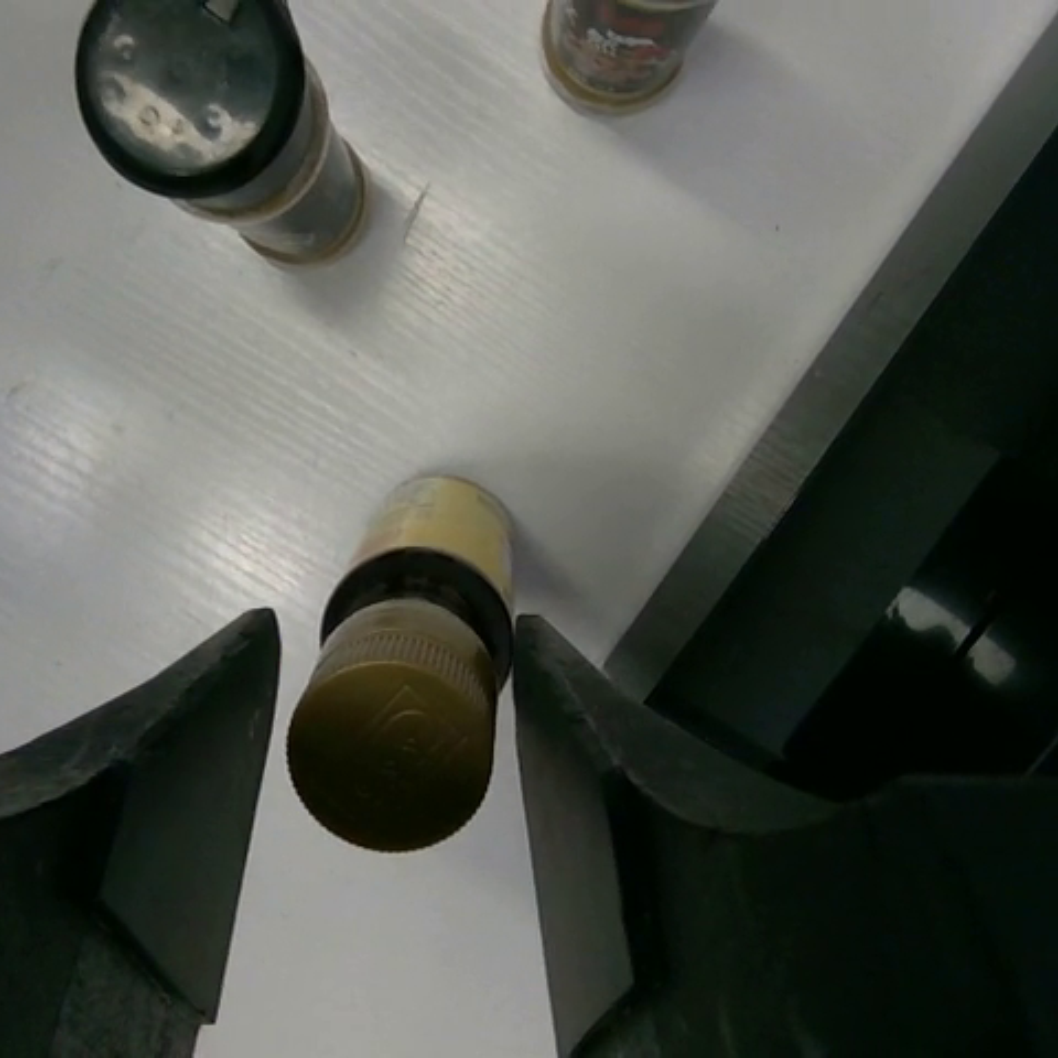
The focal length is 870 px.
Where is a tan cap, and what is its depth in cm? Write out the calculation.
Location: (393, 721)
Edges: (384, 850), (397, 601)
Size in the image = √((397 − 384)² + (850 − 601)²) = 249 px
Actual size ≈ 4.0 cm
Depth = focal length × actual size / size in the image = 870 × 4.0 / 249 = 14.0 cm
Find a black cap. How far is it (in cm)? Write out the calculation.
Location: (192, 87)
Edges: (78, 99), (303, 99)
Size in the image = 303 − 78 = 225 px
Actual size ≈ 3.9 cm
Depth = focal length × actual size / size in the image = 870 × 3.9 / 225 = 15.1 cm
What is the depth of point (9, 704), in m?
0.277
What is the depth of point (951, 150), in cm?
23.2
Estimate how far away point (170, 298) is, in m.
0.253
